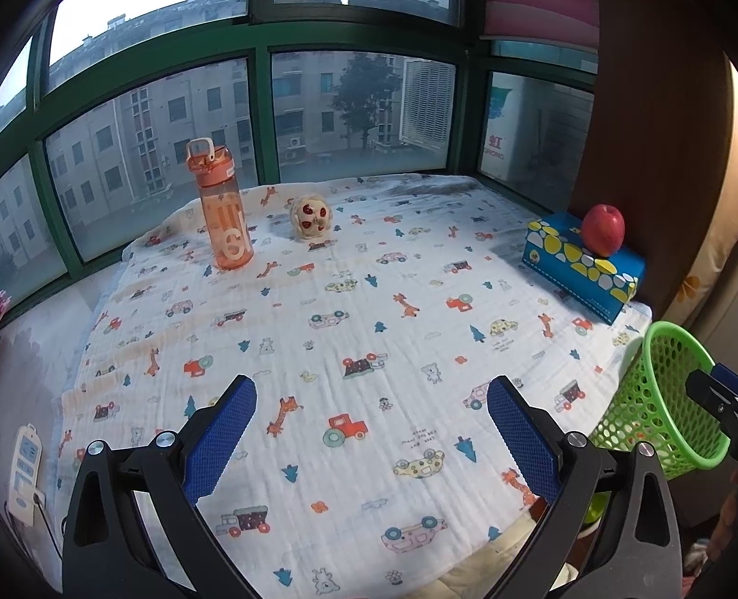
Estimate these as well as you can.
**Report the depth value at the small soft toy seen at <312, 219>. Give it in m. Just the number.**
0.511

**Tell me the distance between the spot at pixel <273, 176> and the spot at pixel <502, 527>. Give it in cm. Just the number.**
78.0

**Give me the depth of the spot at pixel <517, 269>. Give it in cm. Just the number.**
47.5

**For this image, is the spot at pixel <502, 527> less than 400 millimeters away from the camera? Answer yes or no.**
Yes

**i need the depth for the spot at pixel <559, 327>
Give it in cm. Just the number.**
36.4

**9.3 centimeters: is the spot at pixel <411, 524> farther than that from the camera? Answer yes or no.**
Yes

